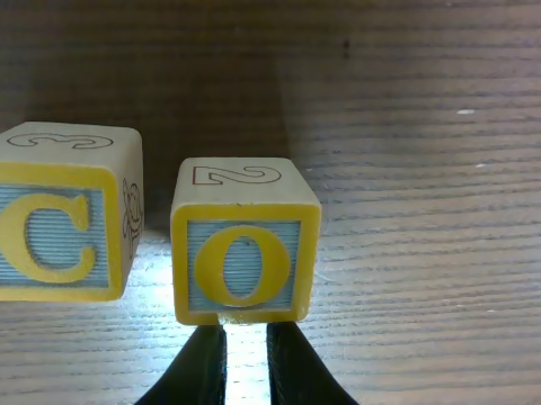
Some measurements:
[request] What is the depth value of the yellow-faced cube located at (x=247, y=207), in mm?
[reply] The depth of the yellow-faced cube located at (x=247, y=207) is 71 mm.
[request] Determine the physical width of the yellow-faced cube located at (x=247, y=207). [mm]
[reply] The physical width of the yellow-faced cube located at (x=247, y=207) comes out to 29 mm.
